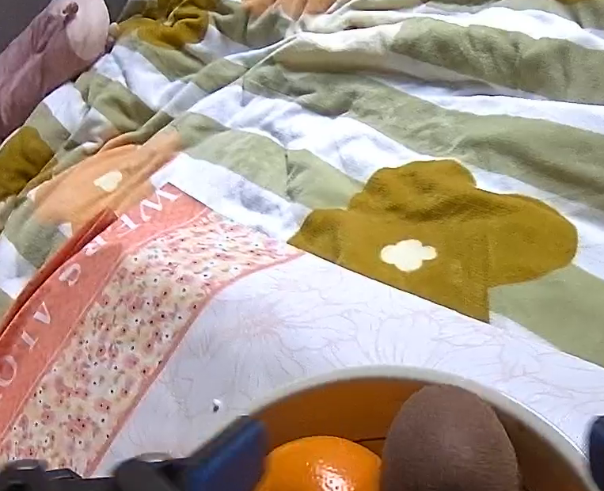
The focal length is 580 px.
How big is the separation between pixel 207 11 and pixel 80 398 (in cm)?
89.7

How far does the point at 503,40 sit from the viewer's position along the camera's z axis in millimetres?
638

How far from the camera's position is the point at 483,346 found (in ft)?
0.88

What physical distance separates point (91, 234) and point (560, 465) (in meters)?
0.41

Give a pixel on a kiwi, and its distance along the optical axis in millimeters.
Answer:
(453, 488), 126 millimeters

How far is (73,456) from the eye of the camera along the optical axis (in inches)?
12.94

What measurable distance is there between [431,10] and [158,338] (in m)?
0.64

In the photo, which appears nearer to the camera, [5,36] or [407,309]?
[407,309]

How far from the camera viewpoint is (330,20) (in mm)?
910

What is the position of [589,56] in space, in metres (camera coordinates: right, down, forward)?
(0.300, -0.211, 0.560)

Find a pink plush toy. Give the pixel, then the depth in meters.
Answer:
[42,58], 1.079 meters

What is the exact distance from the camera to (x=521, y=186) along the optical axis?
20.42 inches

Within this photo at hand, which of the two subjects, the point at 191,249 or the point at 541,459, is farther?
the point at 191,249

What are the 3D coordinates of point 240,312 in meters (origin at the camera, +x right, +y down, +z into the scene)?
(-0.035, 0.037, 0.328)

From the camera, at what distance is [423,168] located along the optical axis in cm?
61.0

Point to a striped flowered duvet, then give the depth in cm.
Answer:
(493,114), 60.0 cm

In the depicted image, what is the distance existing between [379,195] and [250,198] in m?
0.19

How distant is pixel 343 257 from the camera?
576 millimetres

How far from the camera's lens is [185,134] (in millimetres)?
942

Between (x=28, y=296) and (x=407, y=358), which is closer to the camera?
(x=407, y=358)
